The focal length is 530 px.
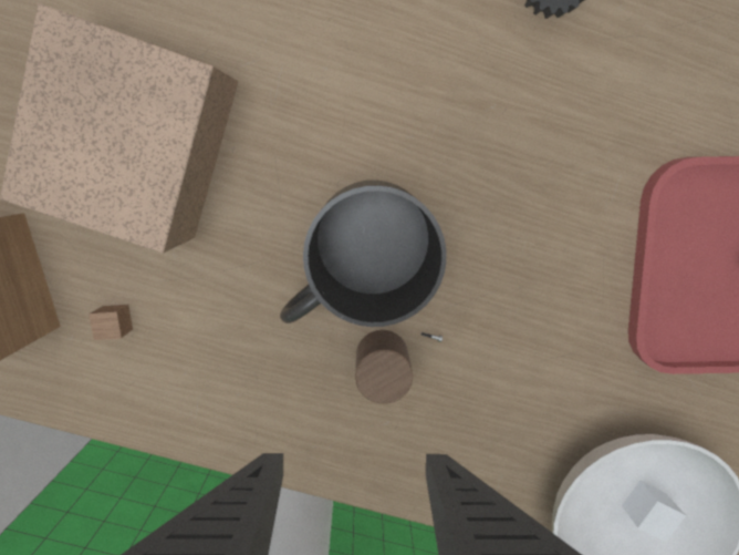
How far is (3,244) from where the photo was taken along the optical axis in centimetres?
37.2

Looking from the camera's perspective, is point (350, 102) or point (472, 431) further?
point (472, 431)

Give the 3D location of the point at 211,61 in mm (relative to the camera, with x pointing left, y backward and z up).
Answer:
(112, -378, 154)

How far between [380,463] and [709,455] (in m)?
0.252

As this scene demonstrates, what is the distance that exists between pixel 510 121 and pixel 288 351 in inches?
9.68

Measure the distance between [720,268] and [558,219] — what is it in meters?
0.134

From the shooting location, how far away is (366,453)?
1.473ft

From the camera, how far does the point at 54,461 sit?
54.06 inches

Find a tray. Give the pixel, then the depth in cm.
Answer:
[700, 268], 41.2 cm

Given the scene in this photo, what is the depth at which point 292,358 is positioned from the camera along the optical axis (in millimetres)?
429

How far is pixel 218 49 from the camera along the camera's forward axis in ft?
1.233

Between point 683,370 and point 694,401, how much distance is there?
0.043 meters

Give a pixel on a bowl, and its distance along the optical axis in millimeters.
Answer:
(668,473), 450 millimeters

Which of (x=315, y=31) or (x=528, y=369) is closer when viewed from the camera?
(x=315, y=31)

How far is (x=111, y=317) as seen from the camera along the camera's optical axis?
1.305 ft

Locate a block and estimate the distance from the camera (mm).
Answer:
(111,321), 399 mm

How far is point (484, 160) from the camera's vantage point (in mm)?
395

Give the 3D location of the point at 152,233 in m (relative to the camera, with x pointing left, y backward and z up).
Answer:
(0.138, -0.338, 0.028)

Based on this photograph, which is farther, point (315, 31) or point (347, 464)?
point (347, 464)

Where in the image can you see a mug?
[371,257]

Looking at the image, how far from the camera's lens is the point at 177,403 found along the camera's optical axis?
1.433 feet

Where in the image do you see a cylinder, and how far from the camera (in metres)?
(383, 367), 0.382 metres

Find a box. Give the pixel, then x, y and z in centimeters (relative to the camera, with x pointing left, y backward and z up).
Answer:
(115, 132), at (15.5, -32.3, 8.8)
